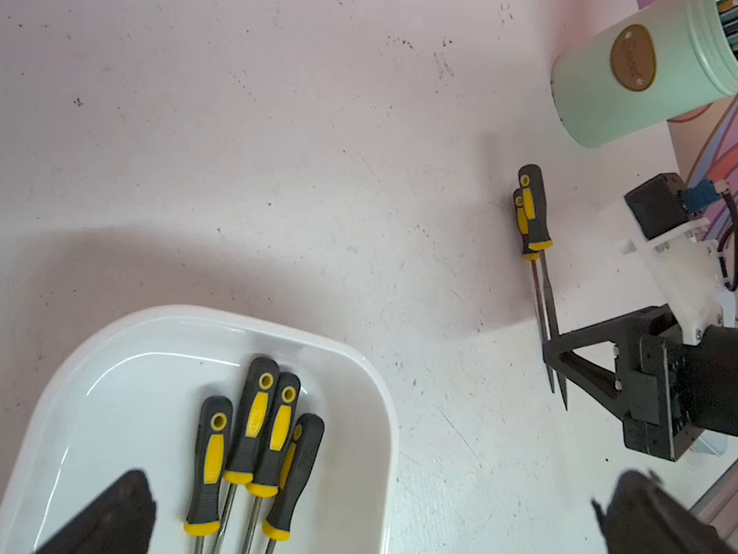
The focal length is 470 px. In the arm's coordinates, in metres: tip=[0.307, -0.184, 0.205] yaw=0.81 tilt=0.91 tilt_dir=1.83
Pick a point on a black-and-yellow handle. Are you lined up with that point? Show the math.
Black-and-yellow handle: pixel (214, 415)
Where the gripper would land if lowered straight down: (175, 420)
Gap right in the picture ≈ 0.016 m
Gap up in the picture ≈ 0.002 m
Picture right, in the arm's axes = (cos(yaw), sin(yaw)) = (cos(0.81), sin(0.81)) = (0.689, 0.724)
Picture up, in the arm's axes = (-sin(yaw), cos(yaw)) = (-0.724, 0.689)
Move = gap right × picture right + gap up × picture up = 0.016 × (0.689, 0.724) + 0.002 × (-0.724, 0.689) = (0.010, 0.013) m
Goal = tip + move = (0.307, -0.184) + (0.010, 0.013) = (0.317, -0.171) m
Length of the move = √(0.010² + 0.013²) = 0.016 m
Lined up (within 0.02 m)? 0.016 < 0.02, so yes
